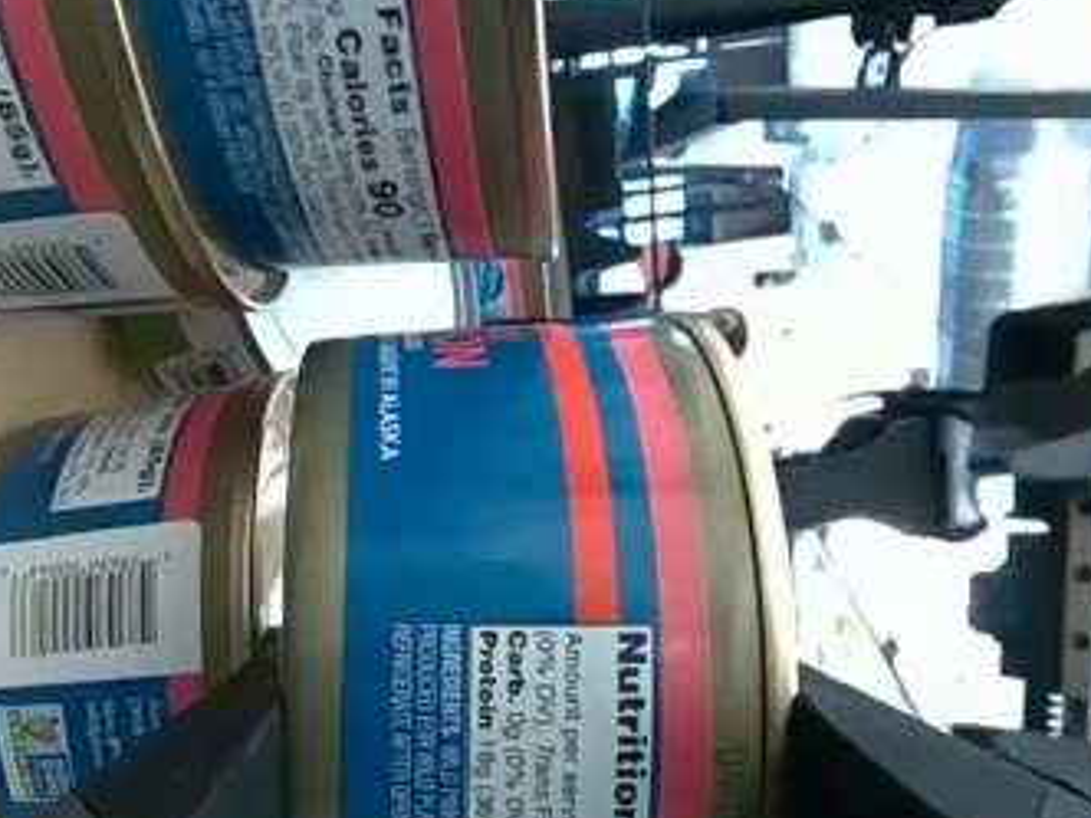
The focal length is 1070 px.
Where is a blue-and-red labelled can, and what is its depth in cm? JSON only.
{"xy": [520, 661], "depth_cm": 9.1}
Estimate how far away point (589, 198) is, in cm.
88.4
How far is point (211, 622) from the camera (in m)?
0.129
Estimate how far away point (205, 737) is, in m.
0.082
